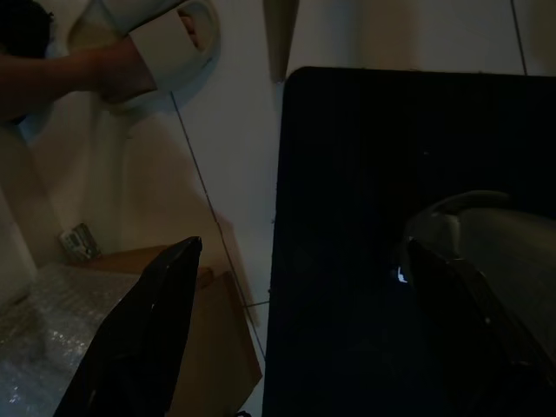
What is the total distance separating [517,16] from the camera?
54.1cm

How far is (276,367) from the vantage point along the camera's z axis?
0.793 m

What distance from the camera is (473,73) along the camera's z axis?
22.35 inches

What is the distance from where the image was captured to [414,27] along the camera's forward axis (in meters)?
0.566

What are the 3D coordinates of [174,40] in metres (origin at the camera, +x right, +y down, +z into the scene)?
(-0.182, -0.287, 0.589)

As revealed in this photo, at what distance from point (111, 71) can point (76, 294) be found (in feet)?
1.243

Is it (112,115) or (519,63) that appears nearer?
(519,63)

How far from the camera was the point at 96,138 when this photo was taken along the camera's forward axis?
724 mm

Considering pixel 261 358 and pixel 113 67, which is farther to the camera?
pixel 261 358

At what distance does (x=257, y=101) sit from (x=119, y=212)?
0.389 m

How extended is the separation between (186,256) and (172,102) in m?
0.648

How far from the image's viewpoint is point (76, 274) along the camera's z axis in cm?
52.0

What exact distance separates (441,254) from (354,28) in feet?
1.921

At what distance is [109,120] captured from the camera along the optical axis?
2.329 feet

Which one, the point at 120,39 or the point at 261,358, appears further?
the point at 261,358

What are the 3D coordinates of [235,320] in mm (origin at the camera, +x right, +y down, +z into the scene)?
(-84, 212, 658)

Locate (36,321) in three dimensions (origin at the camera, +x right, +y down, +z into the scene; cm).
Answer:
(-30.5, 14.1, 42.9)

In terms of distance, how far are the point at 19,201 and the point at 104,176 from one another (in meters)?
0.176

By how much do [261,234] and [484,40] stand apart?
0.515 metres

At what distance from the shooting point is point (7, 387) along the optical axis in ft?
1.127

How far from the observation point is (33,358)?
16.14 inches
